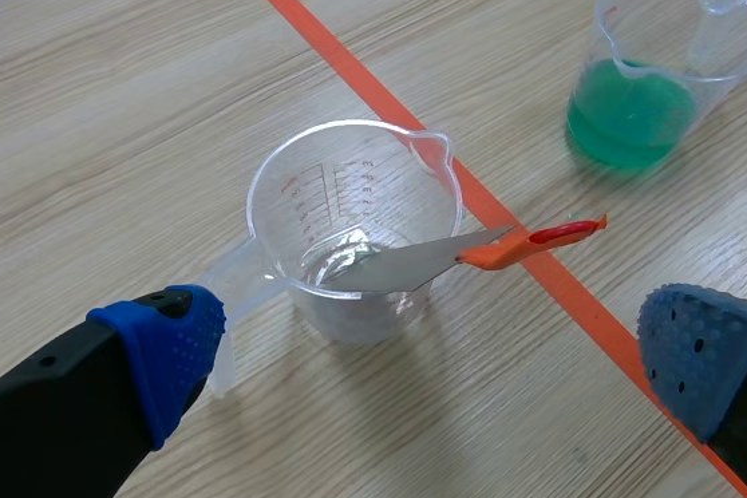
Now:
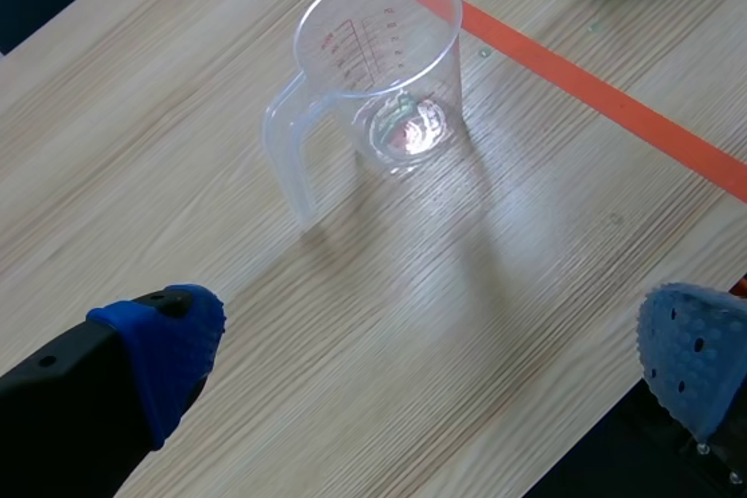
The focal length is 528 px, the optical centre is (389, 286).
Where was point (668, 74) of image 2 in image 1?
[644, 290]
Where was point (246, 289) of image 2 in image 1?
hidden
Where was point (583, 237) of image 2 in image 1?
[542, 472]
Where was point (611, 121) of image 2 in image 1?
[583, 331]
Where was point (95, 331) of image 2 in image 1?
on the gripper
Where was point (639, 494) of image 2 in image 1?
out of view
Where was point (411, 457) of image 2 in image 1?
out of view
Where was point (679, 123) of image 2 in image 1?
hidden
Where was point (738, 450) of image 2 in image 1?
on the gripper
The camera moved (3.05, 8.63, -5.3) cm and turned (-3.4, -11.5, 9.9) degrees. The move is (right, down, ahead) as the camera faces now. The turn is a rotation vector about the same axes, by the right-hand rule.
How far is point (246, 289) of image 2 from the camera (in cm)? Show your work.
In image 1: hidden, so can't triangulate
Depth by eye ≈ 33.6 cm
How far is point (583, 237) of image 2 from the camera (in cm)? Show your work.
In image 1: (542, 472)
Lens distortion: small
With the camera's turn undone = (542, 472) rotated by (3.4, 11.5, -9.9) degrees = (692, 412)
Shift in y = 412 - 237 = 175 px
Pixels from centre = 412 - 286 = 126 px
Depth = (focal length * move down - pixels from centre * move ahead) / shift = (528 * 8.63 - 126 * (-5.3)) / 175 = (4556.64 - (-667.8)) / 175 = 5224.44 / 175 = 29.9 cm
